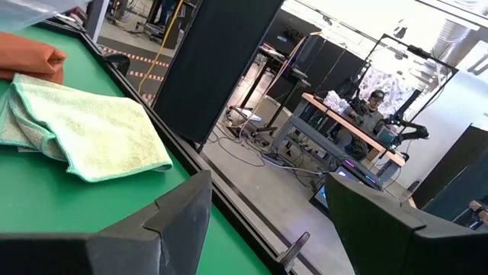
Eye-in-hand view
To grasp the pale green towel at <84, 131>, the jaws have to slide left.
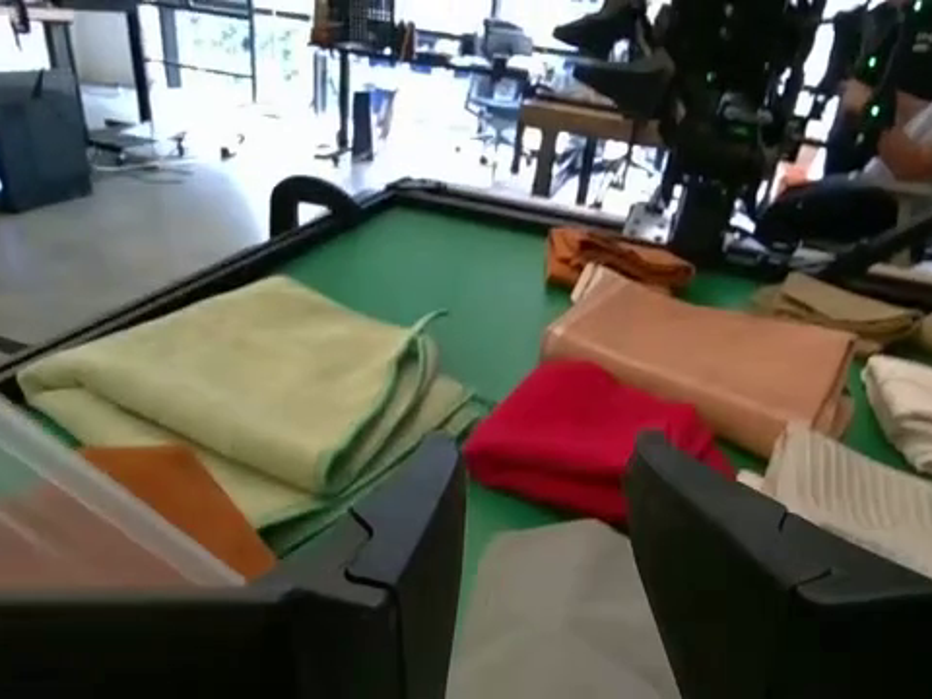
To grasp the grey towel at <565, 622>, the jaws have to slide right.
